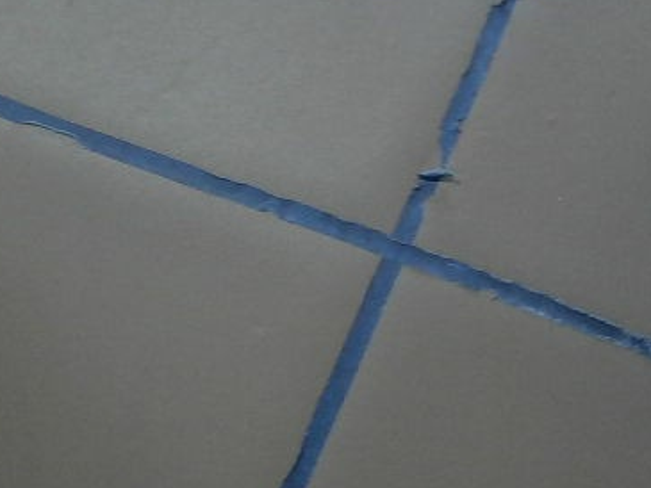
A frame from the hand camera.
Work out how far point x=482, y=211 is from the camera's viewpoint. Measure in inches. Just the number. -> 14.0
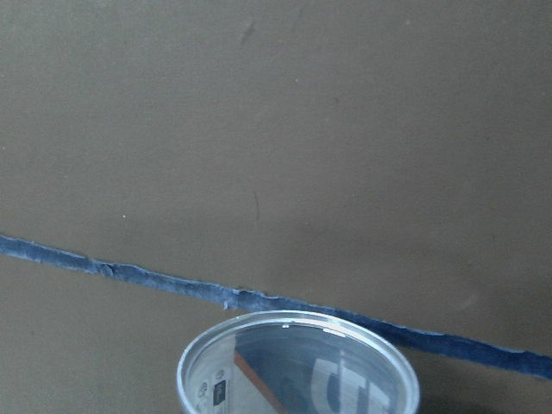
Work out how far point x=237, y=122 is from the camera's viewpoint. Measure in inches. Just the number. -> 6.2
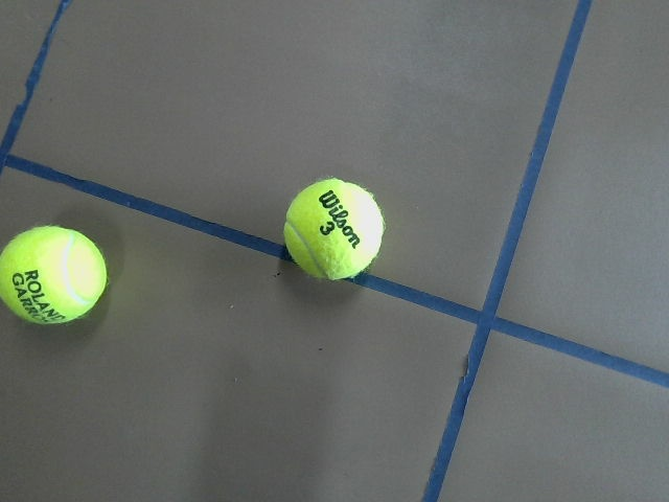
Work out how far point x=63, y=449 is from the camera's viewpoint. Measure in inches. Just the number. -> 14.3
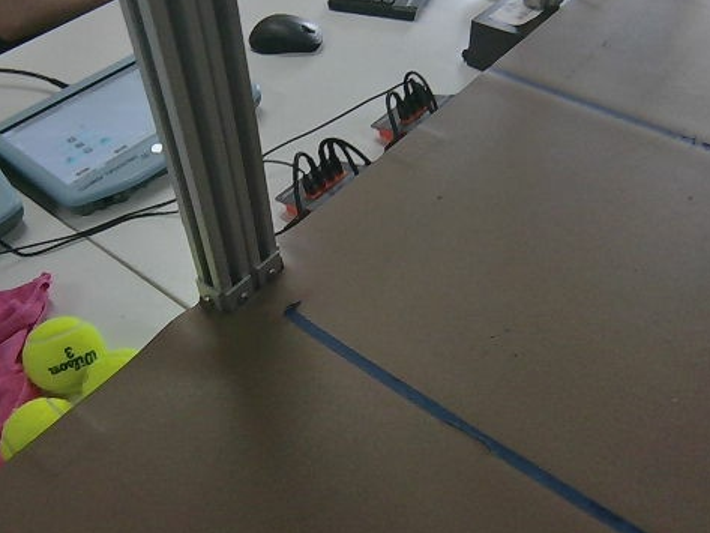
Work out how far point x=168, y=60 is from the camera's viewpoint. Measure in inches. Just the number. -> 15.6
